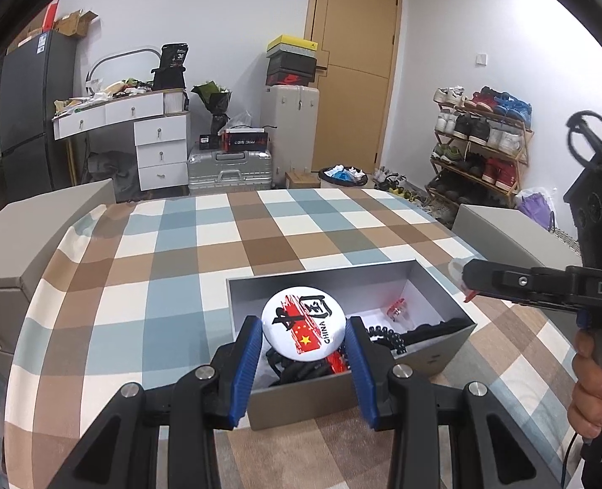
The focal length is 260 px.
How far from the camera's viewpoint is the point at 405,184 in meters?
1.977

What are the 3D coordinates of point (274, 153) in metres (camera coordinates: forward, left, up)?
(1.551, 0.164, 0.570)

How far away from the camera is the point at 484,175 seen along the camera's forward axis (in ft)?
3.892

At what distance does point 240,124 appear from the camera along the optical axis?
5.078 ft

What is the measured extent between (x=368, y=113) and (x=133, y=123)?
1932 millimetres

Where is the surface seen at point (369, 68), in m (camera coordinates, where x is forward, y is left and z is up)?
(1.878, -0.608, 1.607)

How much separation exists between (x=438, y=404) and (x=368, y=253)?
1.019 feet

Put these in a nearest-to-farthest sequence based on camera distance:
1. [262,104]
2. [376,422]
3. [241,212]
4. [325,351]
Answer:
[376,422] < [325,351] < [241,212] < [262,104]

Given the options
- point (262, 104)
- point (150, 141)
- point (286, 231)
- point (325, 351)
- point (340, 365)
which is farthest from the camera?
point (262, 104)

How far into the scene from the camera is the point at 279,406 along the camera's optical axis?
0.129 meters

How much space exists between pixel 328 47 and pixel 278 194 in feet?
6.463

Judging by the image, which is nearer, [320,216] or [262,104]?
[320,216]

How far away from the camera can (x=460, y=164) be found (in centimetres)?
134.0

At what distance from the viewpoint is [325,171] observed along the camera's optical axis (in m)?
1.303

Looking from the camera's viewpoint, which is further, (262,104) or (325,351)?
(262,104)

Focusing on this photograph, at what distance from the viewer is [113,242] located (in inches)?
12.69

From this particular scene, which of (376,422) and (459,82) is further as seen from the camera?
(459,82)

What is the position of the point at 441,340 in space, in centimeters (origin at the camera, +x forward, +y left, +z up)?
(15.2, -9.8, -6.6)

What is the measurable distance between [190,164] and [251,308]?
1.298 m

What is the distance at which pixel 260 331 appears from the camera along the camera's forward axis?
4.38 inches

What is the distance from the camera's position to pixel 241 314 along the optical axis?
202 mm

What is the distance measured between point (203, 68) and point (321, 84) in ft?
3.155

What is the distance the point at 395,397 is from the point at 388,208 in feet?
1.673
